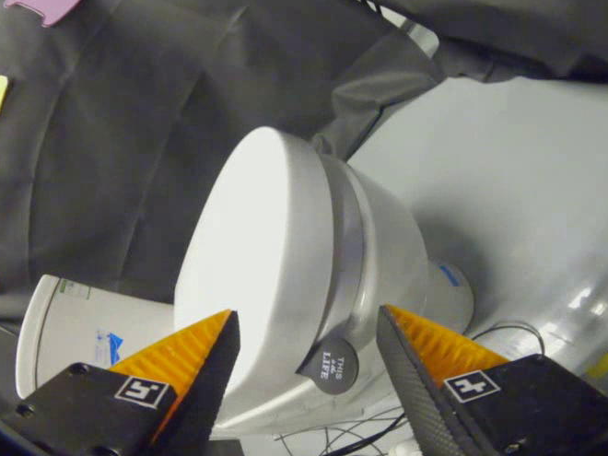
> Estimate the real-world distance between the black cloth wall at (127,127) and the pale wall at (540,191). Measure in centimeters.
approximately 109.7 cm
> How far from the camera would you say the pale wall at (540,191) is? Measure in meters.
approximately 0.387 m
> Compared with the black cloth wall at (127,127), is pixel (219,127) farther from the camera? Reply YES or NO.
YES
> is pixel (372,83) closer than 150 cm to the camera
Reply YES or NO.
YES
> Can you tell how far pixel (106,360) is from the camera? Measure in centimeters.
approximately 37.8 cm
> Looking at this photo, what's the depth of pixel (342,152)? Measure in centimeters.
approximately 101.7 cm
